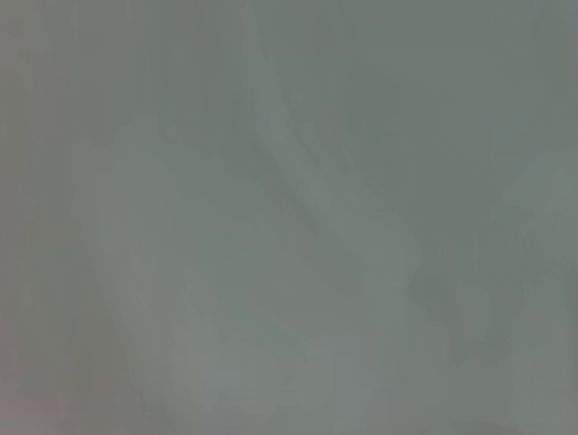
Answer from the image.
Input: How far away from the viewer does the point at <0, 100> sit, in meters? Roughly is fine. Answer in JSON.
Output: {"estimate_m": 0.19}
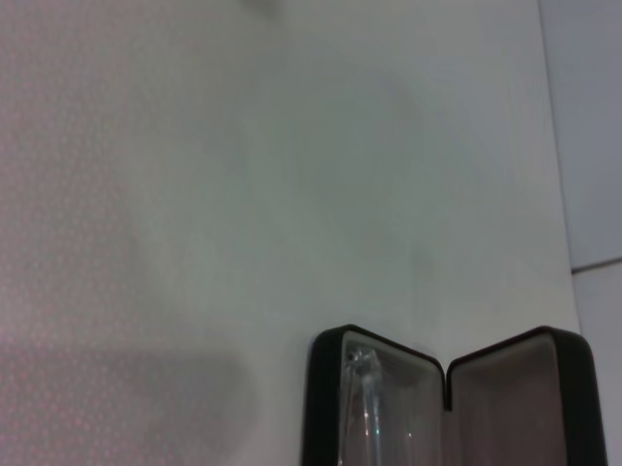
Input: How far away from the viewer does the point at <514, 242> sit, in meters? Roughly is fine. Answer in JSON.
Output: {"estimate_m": 0.35}
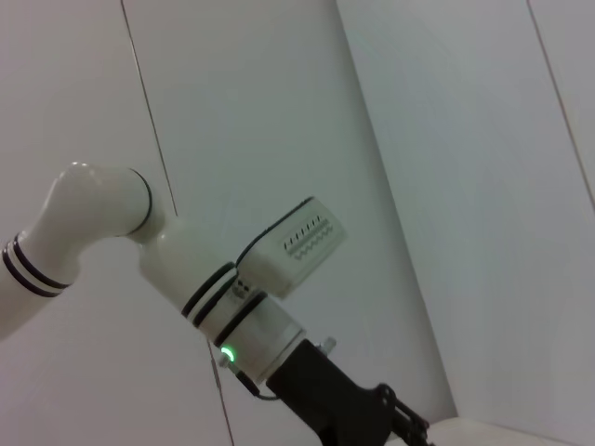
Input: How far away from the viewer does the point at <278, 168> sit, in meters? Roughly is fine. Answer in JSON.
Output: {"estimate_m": 1.00}
